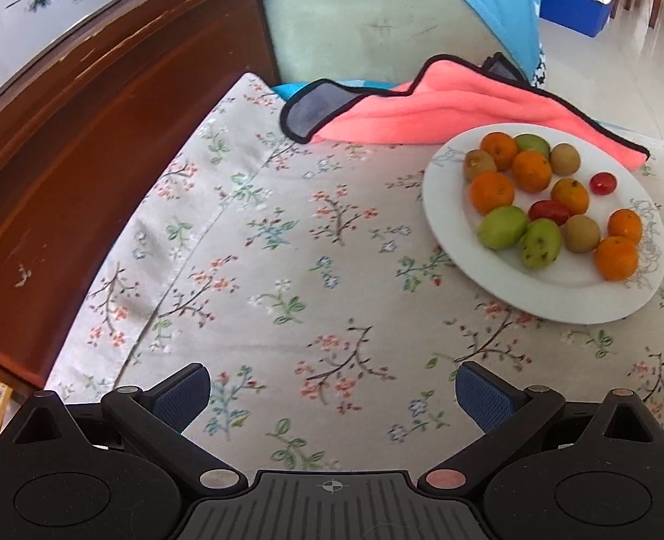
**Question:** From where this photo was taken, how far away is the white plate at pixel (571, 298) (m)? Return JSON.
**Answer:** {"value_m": 0.214}

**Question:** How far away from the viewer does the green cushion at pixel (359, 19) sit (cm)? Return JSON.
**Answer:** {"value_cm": 36.9}

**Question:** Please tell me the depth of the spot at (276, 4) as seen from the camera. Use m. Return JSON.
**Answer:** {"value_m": 0.383}

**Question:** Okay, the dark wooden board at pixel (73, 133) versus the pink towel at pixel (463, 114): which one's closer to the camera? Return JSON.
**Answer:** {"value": "dark wooden board"}

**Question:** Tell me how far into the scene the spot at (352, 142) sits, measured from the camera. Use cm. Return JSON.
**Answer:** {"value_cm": 34.2}

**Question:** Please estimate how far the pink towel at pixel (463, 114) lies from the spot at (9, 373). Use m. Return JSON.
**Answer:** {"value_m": 0.437}

